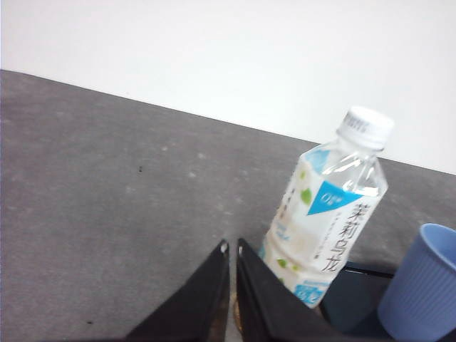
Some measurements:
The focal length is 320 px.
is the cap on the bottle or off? cap is on
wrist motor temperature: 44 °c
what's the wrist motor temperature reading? 44 °c
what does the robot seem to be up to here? it seems to be working with the bottle and cup on the table, but the exact task isn't clear.
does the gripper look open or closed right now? the gripper looks closed or nearly closed, with its dark fingertips close together.
How should I move — left/right, up/down — so the gripper aims at the cup at pixel (423, 285) in m? A rough figure will do. 0.17 m to the right; 0.13 m down
